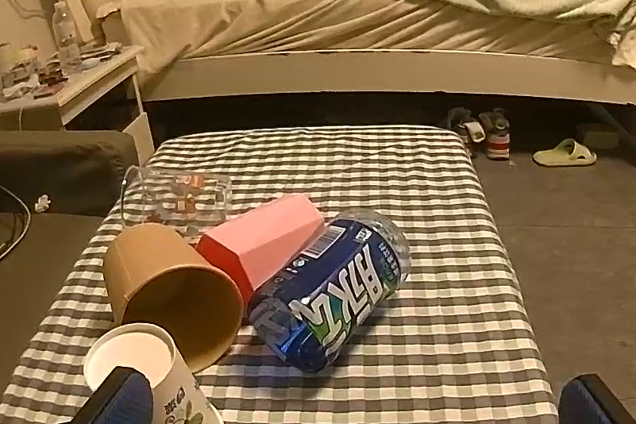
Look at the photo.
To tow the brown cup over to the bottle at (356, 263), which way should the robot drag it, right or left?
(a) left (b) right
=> b
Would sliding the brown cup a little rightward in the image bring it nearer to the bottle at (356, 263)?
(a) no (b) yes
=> b
